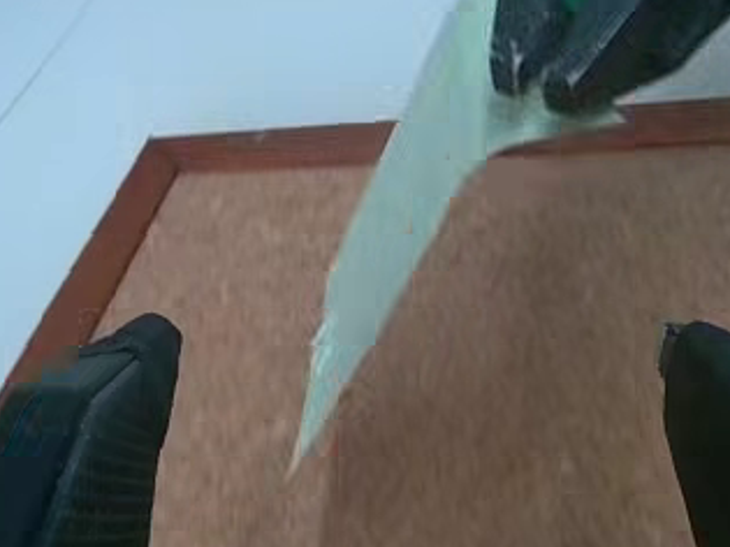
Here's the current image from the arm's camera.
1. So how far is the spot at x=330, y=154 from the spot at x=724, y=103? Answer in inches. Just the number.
4.4
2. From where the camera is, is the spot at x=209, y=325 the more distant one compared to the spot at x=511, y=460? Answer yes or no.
Yes.
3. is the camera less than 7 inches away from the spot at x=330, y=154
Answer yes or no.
No.
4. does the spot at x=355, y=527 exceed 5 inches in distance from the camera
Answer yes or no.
Yes.
